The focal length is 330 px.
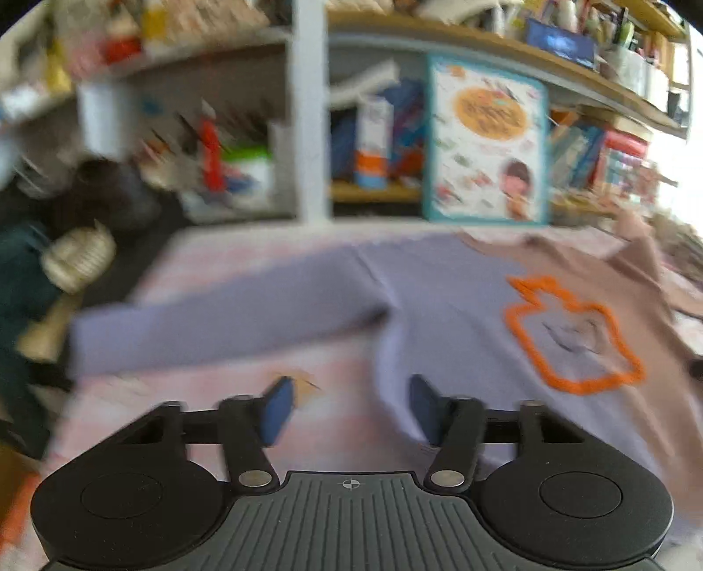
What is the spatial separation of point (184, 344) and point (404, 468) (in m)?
0.203

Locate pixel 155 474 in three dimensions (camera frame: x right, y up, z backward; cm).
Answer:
(-4.2, -3.7, -5.4)

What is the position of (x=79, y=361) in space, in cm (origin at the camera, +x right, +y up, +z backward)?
(-24.8, -5.3, -21.8)

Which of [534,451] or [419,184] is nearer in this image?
[534,451]

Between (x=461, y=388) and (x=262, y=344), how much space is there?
0.158 metres

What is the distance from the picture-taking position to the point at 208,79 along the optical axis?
0.555m

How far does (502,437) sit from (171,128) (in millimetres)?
728

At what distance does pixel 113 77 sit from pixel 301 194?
43.9 centimetres

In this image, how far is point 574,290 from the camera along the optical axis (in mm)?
323

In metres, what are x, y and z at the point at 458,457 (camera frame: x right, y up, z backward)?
(0.024, -0.035, -0.067)

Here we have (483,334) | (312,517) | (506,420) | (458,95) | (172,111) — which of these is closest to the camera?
(312,517)

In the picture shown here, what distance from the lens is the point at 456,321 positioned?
272mm

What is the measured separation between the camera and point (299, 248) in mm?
408

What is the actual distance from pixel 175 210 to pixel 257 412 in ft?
1.491

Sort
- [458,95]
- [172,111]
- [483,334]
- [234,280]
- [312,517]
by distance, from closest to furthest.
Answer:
[312,517] → [483,334] → [234,280] → [458,95] → [172,111]

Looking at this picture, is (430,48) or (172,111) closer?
(430,48)

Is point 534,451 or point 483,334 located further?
point 483,334

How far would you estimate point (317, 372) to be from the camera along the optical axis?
237mm

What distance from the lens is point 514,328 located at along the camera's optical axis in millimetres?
267

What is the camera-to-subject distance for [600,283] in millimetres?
338

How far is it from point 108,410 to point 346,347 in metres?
0.199

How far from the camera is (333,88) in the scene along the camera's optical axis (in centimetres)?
41.1

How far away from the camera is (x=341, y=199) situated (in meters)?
0.499
